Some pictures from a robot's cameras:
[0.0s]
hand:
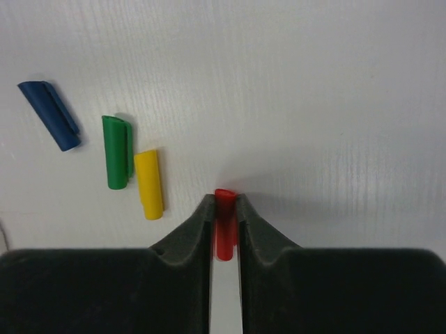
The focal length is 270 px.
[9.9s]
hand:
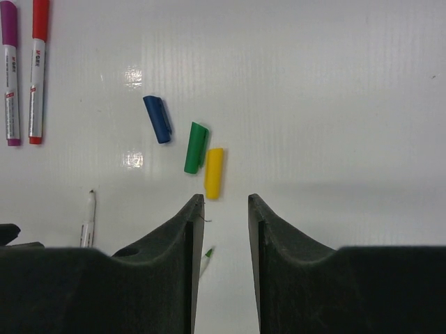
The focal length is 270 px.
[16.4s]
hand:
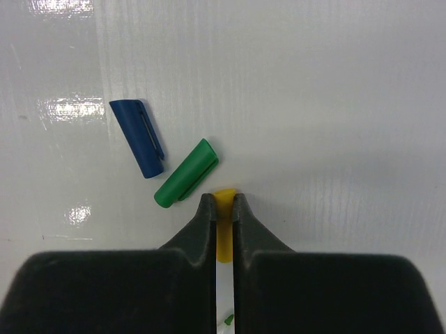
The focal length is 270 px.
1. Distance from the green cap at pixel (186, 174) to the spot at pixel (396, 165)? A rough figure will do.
4 in.
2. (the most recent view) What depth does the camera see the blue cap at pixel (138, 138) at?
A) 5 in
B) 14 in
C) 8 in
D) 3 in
A
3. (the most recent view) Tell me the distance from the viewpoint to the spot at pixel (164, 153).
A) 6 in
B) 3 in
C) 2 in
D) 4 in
A
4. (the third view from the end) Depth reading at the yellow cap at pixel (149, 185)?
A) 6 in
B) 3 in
A
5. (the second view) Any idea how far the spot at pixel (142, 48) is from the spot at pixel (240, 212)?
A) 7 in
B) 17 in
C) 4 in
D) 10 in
A
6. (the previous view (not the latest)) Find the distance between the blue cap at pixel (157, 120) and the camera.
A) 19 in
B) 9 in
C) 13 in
B
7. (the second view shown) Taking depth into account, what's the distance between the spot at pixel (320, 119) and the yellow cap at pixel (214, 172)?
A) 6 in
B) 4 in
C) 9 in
B
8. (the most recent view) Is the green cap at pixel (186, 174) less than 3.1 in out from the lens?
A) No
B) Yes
A
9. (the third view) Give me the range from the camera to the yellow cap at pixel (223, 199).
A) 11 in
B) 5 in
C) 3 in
B
